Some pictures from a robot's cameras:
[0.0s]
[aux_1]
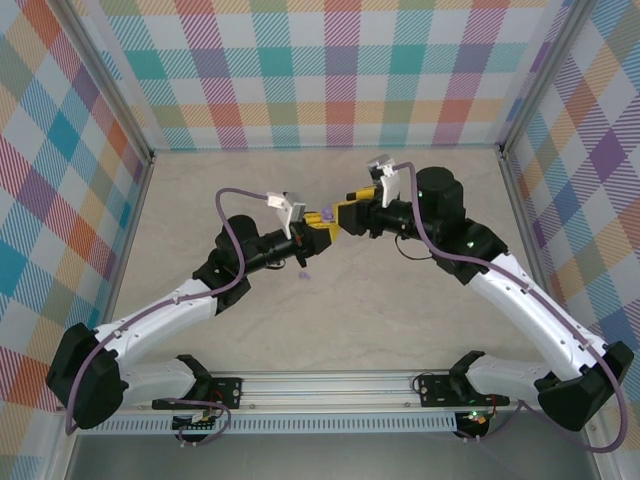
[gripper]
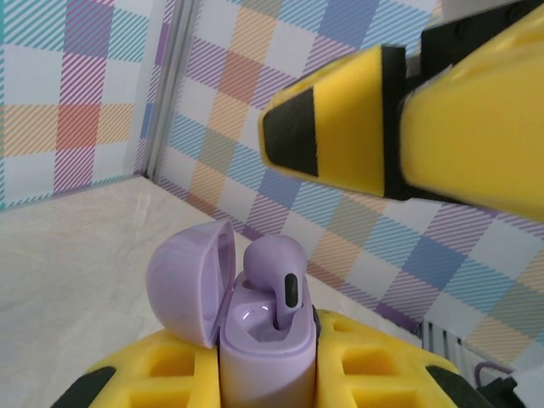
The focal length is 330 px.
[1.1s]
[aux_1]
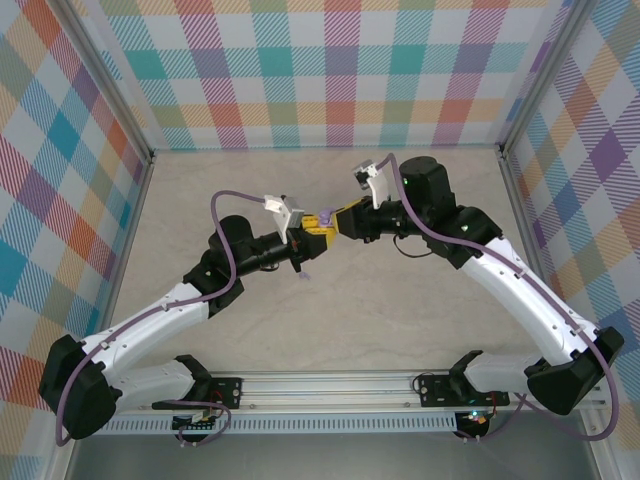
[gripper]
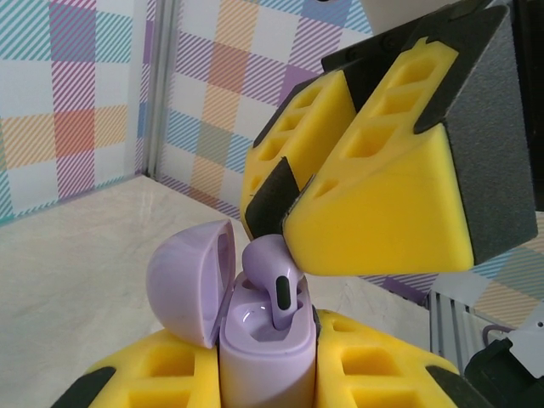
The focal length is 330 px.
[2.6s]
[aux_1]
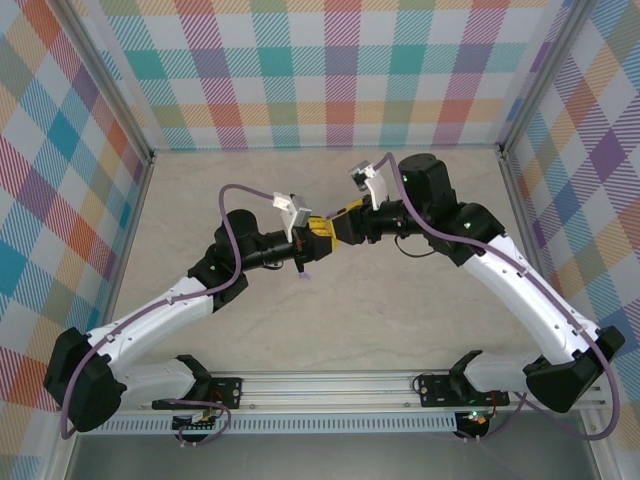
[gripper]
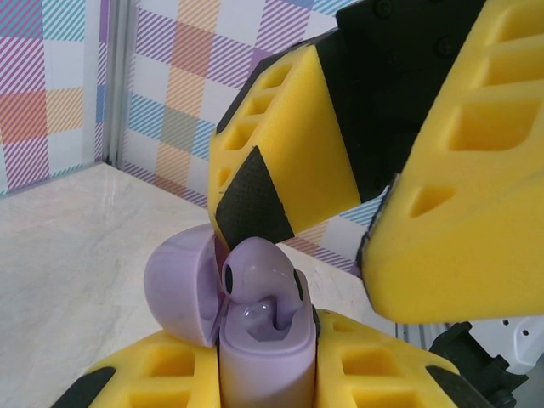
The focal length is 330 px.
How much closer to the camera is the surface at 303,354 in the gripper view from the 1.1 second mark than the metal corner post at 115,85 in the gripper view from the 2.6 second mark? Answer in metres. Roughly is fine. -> 0.68 m
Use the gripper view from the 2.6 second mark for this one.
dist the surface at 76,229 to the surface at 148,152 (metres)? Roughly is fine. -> 0.31 m
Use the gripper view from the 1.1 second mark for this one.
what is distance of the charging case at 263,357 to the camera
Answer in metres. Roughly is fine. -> 0.06 m
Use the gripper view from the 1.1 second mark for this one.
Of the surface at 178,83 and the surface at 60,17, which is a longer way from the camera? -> The surface at 178,83
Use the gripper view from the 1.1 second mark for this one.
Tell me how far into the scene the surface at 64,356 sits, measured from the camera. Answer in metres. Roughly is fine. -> 0.39 m
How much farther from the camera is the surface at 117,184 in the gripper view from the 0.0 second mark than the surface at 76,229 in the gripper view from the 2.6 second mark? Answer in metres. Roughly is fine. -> 0.18 m
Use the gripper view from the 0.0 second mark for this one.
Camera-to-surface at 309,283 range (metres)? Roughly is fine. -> 0.66 m
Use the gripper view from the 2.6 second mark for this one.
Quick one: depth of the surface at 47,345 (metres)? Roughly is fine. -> 0.38 m
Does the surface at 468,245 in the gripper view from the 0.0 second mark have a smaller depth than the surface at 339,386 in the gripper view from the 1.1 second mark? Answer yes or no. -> No
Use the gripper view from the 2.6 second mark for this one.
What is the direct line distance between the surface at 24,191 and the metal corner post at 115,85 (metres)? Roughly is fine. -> 0.30 m
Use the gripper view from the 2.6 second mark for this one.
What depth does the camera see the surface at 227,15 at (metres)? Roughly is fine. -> 0.64 m
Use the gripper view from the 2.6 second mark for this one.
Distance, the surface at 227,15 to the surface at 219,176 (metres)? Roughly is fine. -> 0.66 m
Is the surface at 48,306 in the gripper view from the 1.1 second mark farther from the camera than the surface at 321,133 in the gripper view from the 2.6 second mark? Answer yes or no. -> Yes
